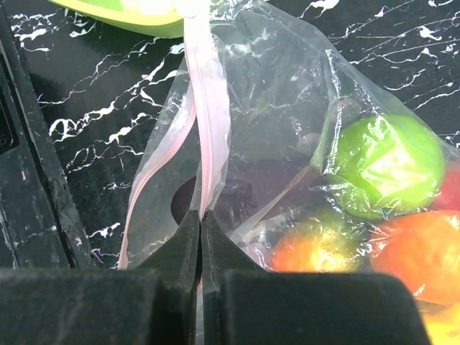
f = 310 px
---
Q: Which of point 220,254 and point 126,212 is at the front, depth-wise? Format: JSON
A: {"answer": "point 220,254"}
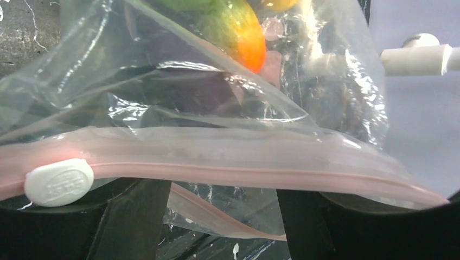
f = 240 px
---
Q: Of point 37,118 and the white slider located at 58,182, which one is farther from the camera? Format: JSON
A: {"answer": "point 37,118"}
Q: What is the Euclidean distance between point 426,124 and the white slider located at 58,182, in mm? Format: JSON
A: {"answer_mm": 714}
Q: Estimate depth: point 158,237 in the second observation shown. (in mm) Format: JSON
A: {"answer_mm": 119}
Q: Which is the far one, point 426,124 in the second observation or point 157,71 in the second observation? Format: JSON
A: {"answer": "point 426,124 in the second observation"}
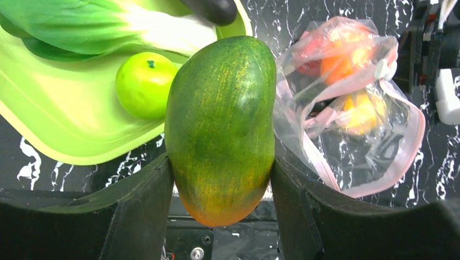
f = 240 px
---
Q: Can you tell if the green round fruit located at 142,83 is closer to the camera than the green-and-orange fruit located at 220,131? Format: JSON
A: {"answer": false}
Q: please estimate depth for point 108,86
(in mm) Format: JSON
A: {"answer_mm": 314}
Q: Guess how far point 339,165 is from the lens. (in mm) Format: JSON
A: {"answer_mm": 408}
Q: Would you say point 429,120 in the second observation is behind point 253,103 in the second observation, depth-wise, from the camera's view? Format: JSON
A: {"answer": true}
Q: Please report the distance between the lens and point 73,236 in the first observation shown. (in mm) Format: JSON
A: {"answer_mm": 352}
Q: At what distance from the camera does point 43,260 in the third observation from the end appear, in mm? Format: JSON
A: {"answer_mm": 352}
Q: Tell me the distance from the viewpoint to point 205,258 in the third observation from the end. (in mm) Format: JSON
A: {"answer_mm": 88}
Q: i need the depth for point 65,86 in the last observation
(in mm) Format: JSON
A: {"answer_mm": 301}
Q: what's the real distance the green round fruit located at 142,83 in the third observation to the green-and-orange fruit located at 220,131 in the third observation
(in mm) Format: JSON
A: {"answer_mm": 175}
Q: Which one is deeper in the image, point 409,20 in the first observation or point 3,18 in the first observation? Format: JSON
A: {"answer": "point 3,18 in the first observation"}
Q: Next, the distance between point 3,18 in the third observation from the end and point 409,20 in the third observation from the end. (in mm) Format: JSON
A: {"answer_mm": 472}
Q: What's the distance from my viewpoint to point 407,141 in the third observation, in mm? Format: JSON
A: {"answer_mm": 232}
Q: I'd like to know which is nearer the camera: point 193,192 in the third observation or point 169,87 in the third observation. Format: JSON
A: {"answer": "point 193,192 in the third observation"}
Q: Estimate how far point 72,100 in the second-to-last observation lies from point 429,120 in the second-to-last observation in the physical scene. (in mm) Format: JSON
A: {"answer_mm": 700}
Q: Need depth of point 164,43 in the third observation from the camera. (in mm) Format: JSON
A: {"answer_mm": 287}
